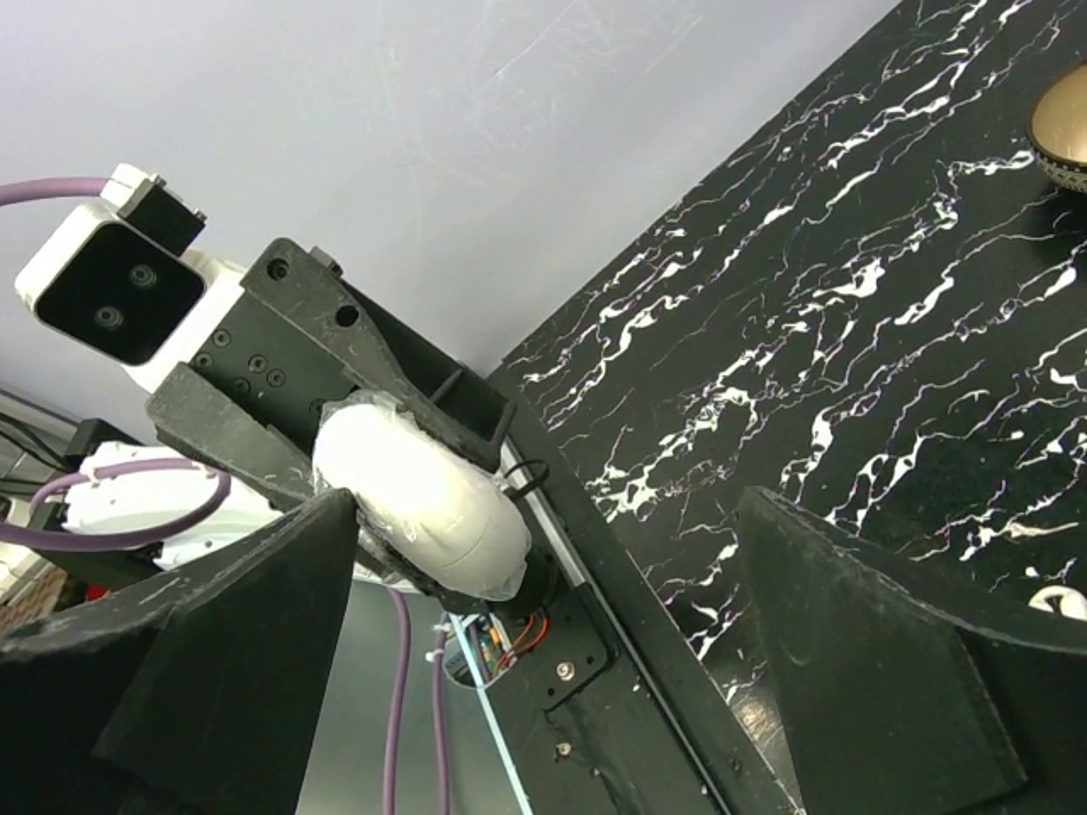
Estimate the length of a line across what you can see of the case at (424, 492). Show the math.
True span ≈ 2.6 cm
Edge pixels: (388, 543), (454, 453)
Span in the image = √((454 - 388)² + (543 - 453)²) = 112 px
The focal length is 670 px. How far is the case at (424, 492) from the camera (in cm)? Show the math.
Depth = focal length · true span / span in the image = 670 · 2.6 / 112 = 15.6 cm
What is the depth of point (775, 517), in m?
0.12
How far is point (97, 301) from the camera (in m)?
0.22
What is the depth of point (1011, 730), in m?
0.06
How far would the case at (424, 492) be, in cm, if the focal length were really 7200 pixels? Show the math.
Depth = focal length · true span / span in the image = 7200 · 2.6 / 112 = 167.1 cm
